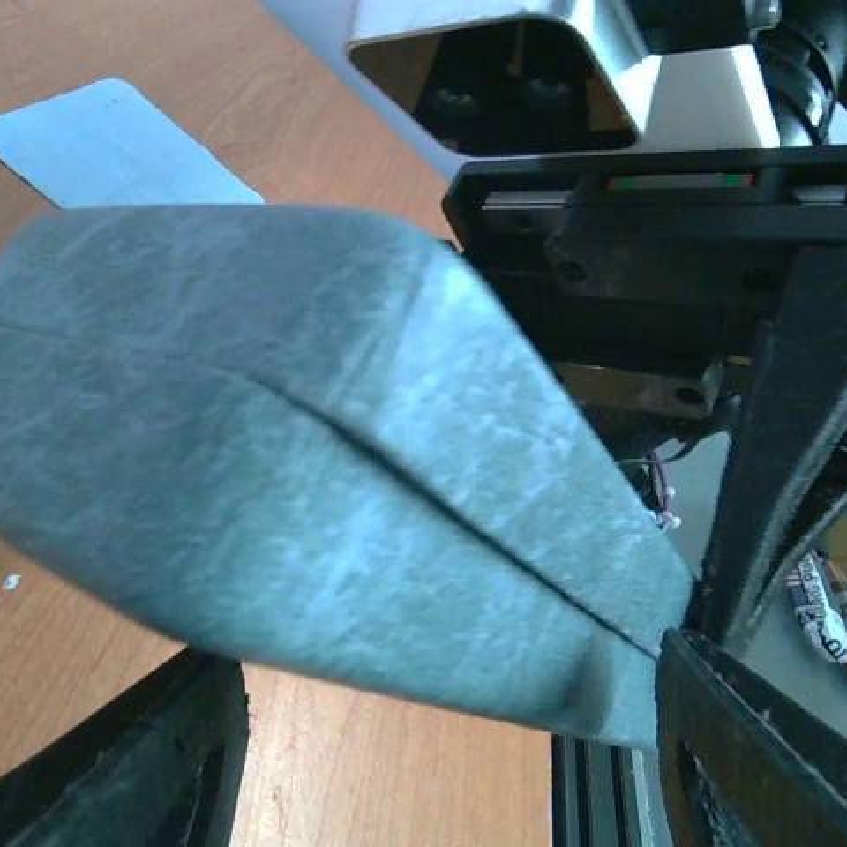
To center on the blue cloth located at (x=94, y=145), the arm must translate left.
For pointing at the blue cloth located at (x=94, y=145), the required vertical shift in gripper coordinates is up.
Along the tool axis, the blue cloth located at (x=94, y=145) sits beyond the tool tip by 318 millimetres.
